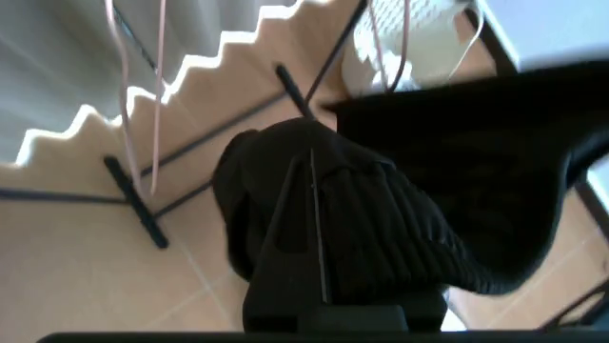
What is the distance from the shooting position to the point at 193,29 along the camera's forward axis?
1050 mm

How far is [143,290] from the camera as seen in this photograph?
3.765 ft

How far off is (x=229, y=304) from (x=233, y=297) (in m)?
0.028

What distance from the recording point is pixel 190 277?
118.0 centimetres

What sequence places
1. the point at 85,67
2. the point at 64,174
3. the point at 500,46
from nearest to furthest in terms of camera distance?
the point at 85,67
the point at 64,174
the point at 500,46

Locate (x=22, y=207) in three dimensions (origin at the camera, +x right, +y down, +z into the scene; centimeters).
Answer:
(-99.8, 13.5, 111.4)

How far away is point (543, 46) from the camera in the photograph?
1.311 m

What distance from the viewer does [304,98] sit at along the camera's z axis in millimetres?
1226

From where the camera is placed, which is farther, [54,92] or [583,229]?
[583,229]

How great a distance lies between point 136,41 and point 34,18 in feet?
0.737

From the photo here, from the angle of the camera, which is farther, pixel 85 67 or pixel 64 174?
pixel 64 174

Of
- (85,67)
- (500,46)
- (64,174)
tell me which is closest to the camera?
(85,67)

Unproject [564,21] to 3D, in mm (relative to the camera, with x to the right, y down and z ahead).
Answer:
(1017, -571, 1202)

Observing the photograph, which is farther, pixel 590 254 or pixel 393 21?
pixel 590 254

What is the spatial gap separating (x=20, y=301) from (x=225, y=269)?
0.695 meters

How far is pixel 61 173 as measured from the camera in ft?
3.774

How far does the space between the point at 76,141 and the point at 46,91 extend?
301 millimetres

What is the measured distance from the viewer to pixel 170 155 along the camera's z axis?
4.002ft

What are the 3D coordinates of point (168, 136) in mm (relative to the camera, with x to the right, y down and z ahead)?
(-519, -130, 1228)

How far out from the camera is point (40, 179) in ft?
3.730

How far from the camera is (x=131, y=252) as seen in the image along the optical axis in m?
1.155

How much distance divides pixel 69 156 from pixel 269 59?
858 millimetres

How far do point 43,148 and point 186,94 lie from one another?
552 mm
